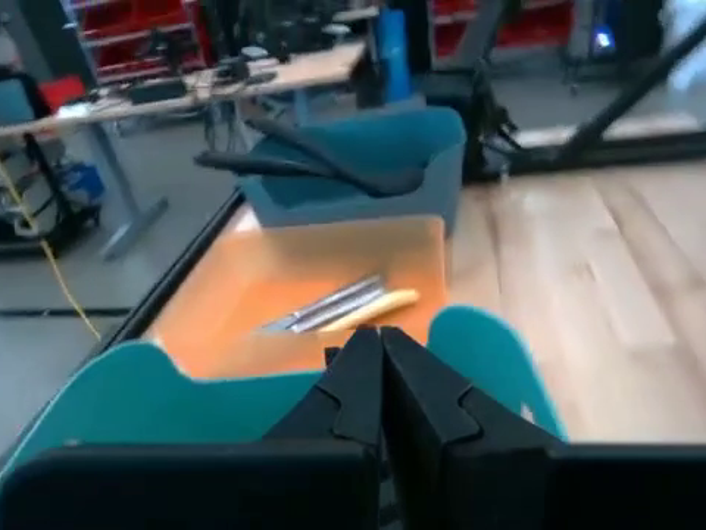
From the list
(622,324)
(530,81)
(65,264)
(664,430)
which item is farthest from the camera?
(530,81)

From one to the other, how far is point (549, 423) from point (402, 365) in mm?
164

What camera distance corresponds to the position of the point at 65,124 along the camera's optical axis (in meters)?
2.08

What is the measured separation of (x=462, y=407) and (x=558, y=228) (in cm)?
54.6

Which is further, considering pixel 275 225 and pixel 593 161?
pixel 593 161

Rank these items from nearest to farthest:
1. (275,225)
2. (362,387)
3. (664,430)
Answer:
1. (362,387)
2. (664,430)
3. (275,225)

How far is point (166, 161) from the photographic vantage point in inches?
145.35

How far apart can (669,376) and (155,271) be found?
2296 millimetres

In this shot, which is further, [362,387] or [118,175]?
[118,175]

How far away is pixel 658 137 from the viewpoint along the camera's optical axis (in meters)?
0.68

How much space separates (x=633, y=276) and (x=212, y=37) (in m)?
3.96

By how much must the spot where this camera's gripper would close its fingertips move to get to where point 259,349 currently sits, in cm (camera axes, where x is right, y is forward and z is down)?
(-8.4, 28.2, 5.0)

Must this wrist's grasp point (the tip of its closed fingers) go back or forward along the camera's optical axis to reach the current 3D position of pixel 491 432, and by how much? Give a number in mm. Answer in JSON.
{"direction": "back", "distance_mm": 49}

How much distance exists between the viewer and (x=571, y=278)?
1.586 feet

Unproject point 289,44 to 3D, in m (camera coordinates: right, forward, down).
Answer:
(-0.324, 2.388, -1.106)

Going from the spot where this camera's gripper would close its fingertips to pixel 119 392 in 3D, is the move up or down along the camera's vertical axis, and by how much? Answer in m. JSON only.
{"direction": "down", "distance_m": 0.065}

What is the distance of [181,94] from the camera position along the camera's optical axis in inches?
79.65

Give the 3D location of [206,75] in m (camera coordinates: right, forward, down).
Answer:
(-0.672, 2.160, -0.866)

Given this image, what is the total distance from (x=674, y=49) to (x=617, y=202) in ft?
0.67

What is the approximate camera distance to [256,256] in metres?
0.56

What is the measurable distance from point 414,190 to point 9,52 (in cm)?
267.4

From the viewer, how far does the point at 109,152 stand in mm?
2595

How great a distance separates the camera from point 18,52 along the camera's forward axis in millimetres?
2357

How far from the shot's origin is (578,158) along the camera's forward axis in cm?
67.3

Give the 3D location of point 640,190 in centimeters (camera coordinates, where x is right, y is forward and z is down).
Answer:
(35.9, 60.5, -9.3)

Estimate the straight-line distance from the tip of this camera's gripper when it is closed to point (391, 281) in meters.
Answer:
0.42
